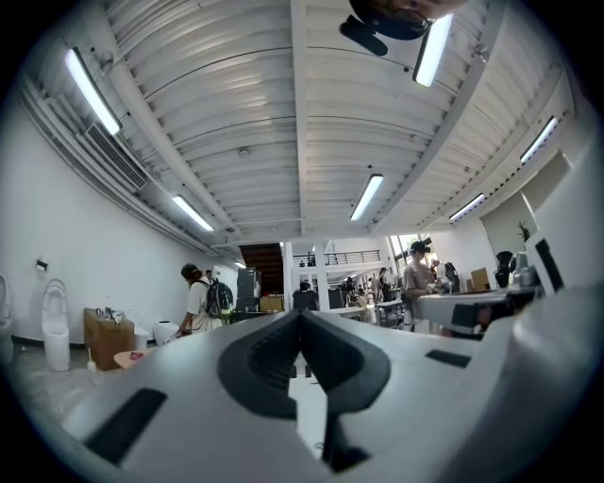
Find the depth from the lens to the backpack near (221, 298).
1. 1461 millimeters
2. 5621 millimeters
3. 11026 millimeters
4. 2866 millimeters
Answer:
1.
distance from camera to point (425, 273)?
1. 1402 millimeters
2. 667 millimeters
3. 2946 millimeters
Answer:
1.
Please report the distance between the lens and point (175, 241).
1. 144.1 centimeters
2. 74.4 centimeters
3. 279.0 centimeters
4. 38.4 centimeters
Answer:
3.
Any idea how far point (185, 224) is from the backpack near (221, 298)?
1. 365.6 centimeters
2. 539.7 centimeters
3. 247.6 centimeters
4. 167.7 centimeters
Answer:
3.
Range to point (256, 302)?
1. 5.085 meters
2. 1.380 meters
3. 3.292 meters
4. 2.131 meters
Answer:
3.
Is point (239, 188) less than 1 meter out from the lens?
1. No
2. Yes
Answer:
1.
